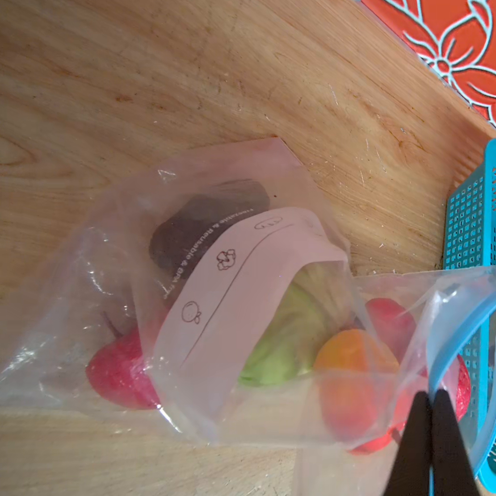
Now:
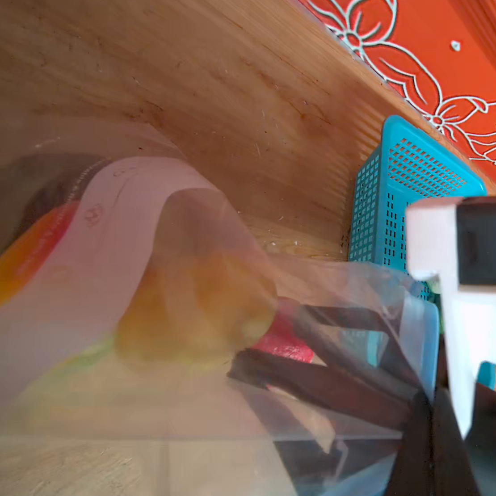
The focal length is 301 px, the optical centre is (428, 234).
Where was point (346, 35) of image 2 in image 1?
[436, 62]
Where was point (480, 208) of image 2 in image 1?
moved
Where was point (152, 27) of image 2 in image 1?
[280, 68]
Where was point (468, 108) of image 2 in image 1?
out of view
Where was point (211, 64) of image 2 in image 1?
[325, 98]
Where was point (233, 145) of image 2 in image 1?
[342, 173]
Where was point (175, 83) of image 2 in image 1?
[296, 117]
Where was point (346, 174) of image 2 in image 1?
[438, 199]
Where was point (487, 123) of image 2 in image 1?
out of view
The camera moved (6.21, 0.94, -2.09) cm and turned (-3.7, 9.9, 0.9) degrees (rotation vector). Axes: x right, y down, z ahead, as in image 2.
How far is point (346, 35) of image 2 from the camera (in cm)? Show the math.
Same point in image 1: (436, 62)
Lens distortion: small, but non-square pixels can throw off triangulation
Depth by eye ≈ 51.0 cm
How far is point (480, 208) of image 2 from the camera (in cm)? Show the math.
Same point in image 1: it moved, so can't triangulate
Depth by eye ≈ 10.6 cm
